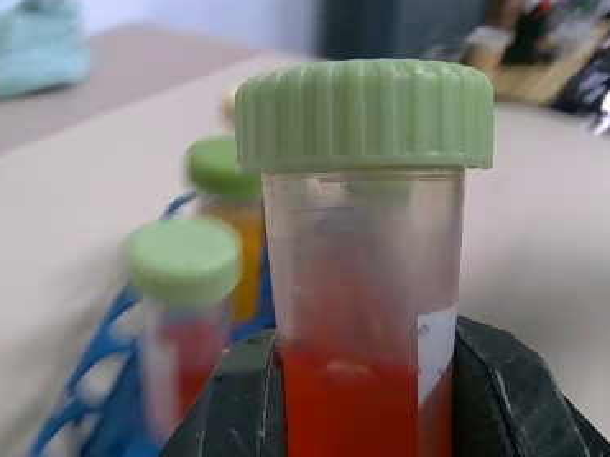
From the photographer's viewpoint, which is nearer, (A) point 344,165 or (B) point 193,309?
(A) point 344,165

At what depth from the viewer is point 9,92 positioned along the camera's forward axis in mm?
622

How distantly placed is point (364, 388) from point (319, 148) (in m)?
0.03

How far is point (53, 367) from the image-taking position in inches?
12.02

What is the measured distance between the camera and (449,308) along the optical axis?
8.4cm

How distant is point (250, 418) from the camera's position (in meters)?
0.07

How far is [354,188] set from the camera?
0.08 meters

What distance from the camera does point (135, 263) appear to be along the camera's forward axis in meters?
0.19

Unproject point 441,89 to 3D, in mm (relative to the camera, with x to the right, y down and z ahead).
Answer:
(16, -16, 76)

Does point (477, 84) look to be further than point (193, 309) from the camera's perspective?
No

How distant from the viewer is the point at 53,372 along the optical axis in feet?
0.99

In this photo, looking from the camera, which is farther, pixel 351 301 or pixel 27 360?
pixel 27 360

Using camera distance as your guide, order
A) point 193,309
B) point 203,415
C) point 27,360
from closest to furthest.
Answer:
point 203,415
point 193,309
point 27,360

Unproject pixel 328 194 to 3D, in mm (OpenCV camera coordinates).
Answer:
(3, -4, 78)

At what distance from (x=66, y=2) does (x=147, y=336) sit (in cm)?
63.4

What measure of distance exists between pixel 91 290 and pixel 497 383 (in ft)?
1.05

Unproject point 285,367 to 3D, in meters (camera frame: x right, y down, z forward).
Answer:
(-0.003, 0.019, 0.087)

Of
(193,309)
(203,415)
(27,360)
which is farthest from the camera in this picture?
(27,360)

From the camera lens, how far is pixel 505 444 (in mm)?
67

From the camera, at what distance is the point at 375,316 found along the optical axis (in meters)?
0.08
